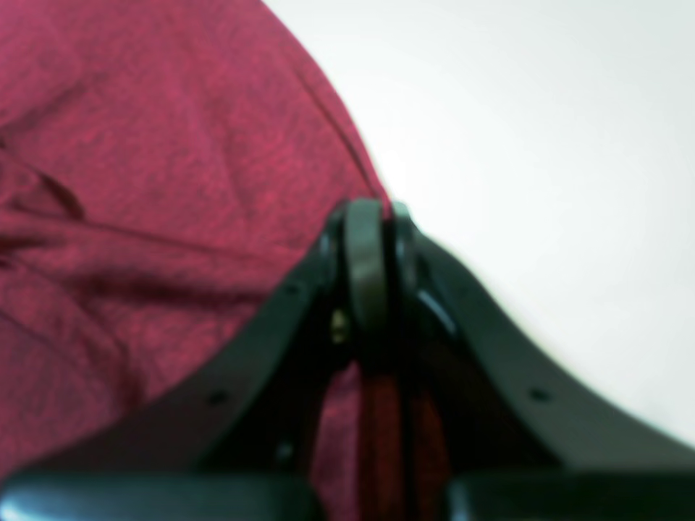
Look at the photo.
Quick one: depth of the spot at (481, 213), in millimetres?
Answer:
The depth is 112 millimetres.
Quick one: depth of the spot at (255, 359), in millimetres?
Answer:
The depth is 66 millimetres.
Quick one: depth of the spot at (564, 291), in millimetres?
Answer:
The depth is 101 millimetres.
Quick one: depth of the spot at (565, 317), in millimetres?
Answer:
The depth is 99 millimetres.
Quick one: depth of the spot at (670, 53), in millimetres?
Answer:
The depth is 109 millimetres.
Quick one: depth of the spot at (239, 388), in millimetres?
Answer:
The depth is 60 millimetres.
